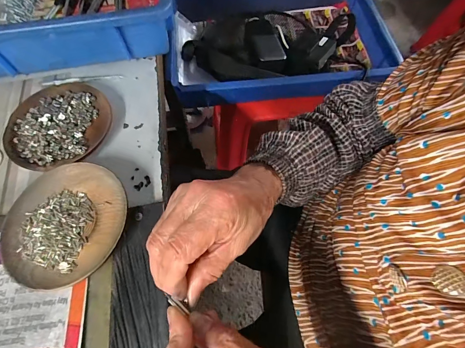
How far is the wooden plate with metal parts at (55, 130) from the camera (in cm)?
32.2
